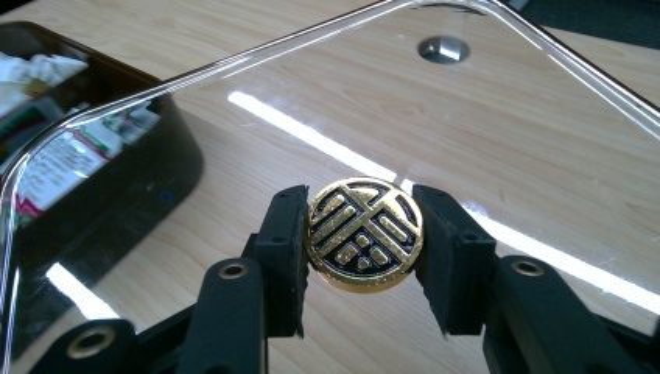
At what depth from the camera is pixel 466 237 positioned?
0.238 ft

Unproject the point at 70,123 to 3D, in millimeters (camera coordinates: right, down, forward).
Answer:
(-168, -41, 217)

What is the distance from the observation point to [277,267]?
0.072m

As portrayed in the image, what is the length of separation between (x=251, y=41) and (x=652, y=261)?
380mm

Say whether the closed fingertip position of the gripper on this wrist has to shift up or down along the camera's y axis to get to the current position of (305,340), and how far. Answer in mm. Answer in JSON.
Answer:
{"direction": "down", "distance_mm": 76}

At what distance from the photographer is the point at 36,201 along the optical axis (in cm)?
19.6

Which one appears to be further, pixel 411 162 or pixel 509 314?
pixel 411 162

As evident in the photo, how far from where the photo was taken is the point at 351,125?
0.907 feet

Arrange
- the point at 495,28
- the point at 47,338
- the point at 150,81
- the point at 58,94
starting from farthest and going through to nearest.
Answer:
the point at 495,28 → the point at 58,94 → the point at 150,81 → the point at 47,338

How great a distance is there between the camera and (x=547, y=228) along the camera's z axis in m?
0.208

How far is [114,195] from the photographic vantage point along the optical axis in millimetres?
196

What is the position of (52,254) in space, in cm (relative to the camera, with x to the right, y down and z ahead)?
(-14.7, 3.6, 17.8)

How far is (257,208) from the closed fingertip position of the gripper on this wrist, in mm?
137

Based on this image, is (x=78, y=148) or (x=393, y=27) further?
(x=393, y=27)

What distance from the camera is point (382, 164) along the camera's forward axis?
24.9 centimetres

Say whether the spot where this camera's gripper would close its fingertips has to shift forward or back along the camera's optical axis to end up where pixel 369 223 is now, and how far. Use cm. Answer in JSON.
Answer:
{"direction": "back", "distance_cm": 2.2}

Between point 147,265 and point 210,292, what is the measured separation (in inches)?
7.25

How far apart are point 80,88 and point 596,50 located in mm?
448

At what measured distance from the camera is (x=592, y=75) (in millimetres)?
287

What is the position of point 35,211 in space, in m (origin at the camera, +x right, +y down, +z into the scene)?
(-0.170, 0.014, 0.194)

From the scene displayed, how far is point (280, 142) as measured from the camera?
0.272 metres

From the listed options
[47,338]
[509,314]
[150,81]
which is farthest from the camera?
[150,81]

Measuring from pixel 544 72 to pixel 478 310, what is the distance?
30.0cm

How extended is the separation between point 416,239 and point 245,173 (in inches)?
7.49

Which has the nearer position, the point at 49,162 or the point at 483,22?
the point at 49,162

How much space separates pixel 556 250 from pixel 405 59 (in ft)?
0.693

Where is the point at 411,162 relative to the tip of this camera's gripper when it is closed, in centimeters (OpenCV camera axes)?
(5.1, -2.4, 13.6)
